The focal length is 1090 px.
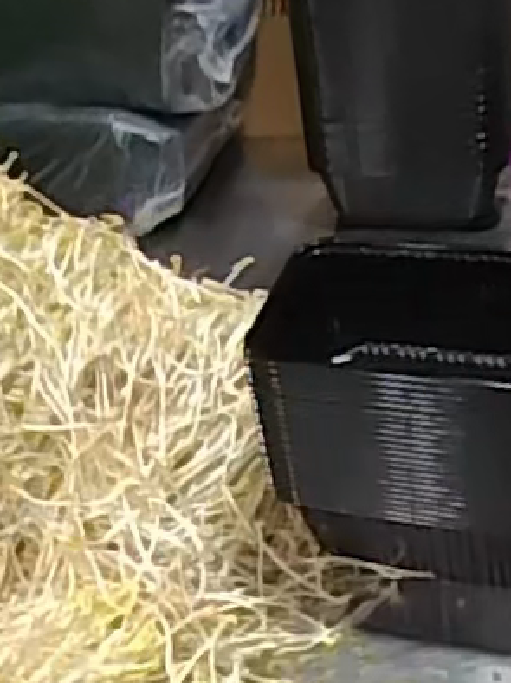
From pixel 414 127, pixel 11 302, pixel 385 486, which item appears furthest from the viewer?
pixel 414 127

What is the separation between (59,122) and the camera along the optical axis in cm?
105.6

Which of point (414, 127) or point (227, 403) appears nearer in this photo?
point (227, 403)

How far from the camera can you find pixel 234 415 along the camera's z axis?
2.192 ft

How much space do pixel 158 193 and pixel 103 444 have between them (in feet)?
1.592

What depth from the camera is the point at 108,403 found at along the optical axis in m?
0.647

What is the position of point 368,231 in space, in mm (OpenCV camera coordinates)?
(107, -103, 1039)

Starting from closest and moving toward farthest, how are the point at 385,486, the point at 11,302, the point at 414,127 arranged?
the point at 385,486 → the point at 11,302 → the point at 414,127

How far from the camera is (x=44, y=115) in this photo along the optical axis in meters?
1.049

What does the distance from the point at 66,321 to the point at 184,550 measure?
16.0 centimetres

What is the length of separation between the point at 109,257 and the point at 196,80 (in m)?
0.395

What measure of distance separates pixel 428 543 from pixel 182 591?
0.148 m

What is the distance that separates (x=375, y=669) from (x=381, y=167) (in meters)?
0.532

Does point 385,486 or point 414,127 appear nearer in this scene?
point 385,486

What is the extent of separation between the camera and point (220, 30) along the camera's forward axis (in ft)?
3.280

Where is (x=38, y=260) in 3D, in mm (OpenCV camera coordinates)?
(-134, -49, 682)

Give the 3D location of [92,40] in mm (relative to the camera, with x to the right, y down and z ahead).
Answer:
(-149, -274, 1018)

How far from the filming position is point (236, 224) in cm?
109.0

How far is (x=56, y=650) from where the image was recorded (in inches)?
20.65

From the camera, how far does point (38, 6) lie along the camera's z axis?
1.005 m

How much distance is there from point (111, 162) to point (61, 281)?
38.1 centimetres

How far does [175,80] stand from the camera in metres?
1.036
